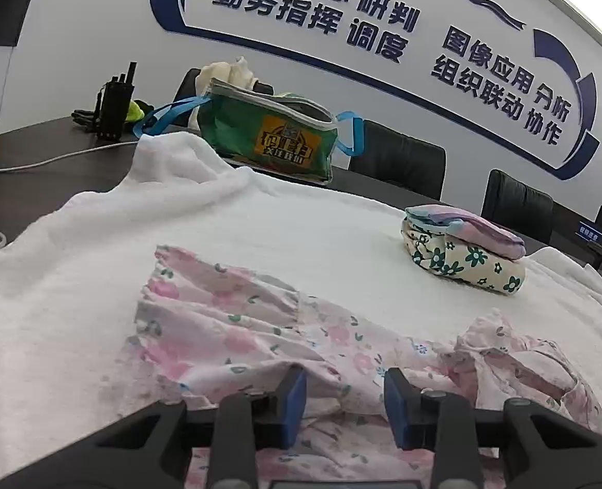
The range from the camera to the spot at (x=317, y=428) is 155 mm.
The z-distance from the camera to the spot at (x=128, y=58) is 2275 mm.
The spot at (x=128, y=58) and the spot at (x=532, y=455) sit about 2889 mm from each other.
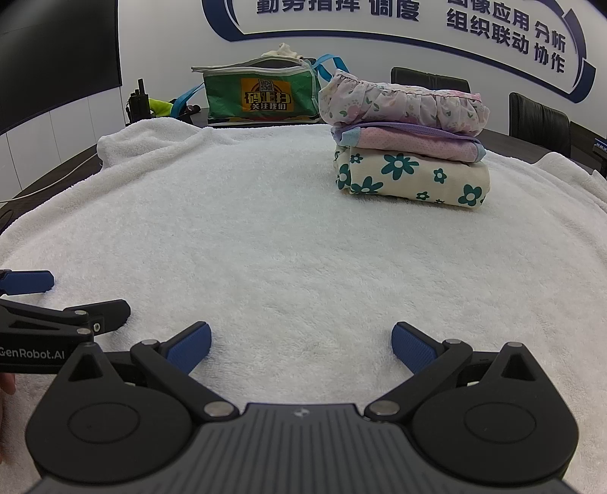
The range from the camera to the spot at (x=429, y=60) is 1831 mm.
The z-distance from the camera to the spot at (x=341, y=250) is 213 mm.
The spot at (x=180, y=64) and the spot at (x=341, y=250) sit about 2864 mm from each other.
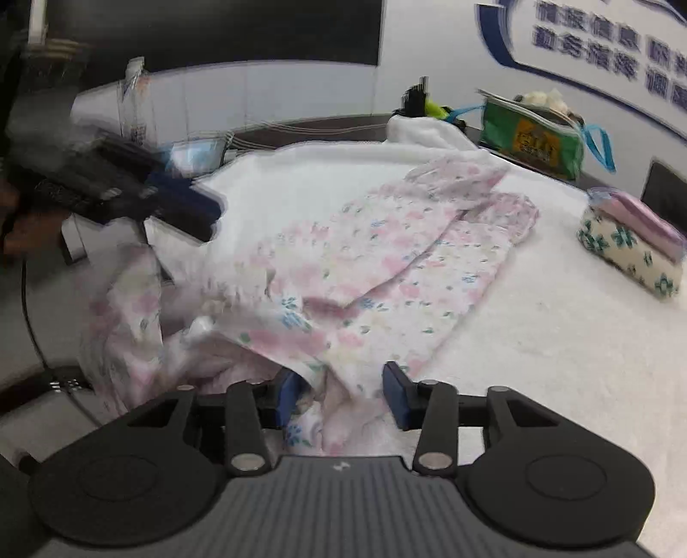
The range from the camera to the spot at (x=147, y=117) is 457 mm.
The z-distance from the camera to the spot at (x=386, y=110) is 2500 mm.
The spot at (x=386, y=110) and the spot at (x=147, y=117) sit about 2522 mm from each other.
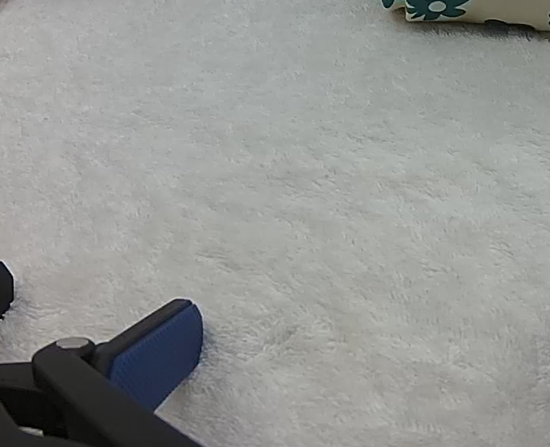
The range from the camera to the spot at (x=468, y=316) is 151 mm.
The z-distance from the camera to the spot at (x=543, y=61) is 240 mm.
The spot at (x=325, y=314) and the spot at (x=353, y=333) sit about 10 mm from each other.
